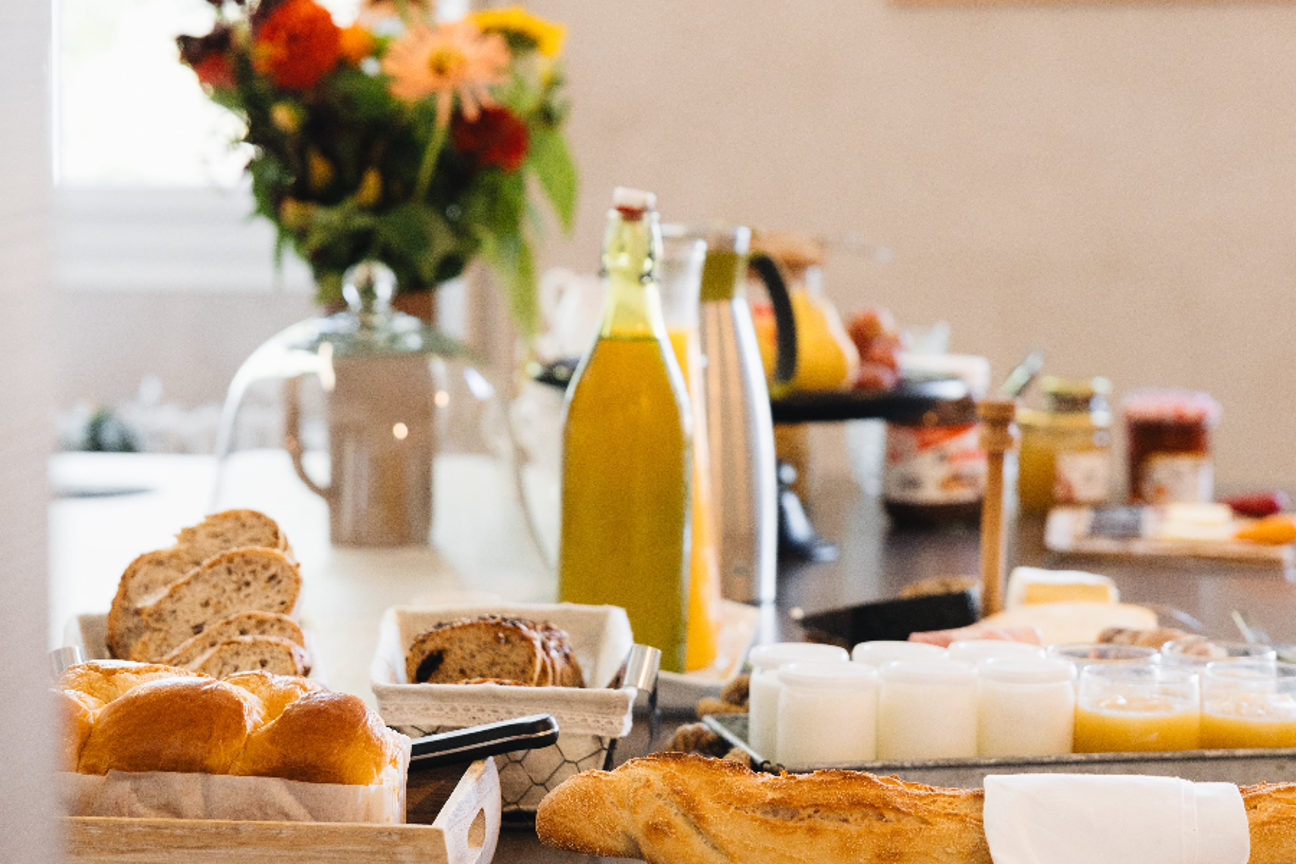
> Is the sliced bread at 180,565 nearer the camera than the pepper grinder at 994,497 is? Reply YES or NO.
YES
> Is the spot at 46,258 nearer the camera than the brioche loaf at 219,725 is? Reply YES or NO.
YES
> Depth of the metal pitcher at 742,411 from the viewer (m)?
~1.517 m
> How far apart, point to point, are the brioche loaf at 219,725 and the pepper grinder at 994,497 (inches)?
~25.8 in
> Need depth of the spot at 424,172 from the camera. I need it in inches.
~58.5 in
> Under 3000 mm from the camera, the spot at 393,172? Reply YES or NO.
YES
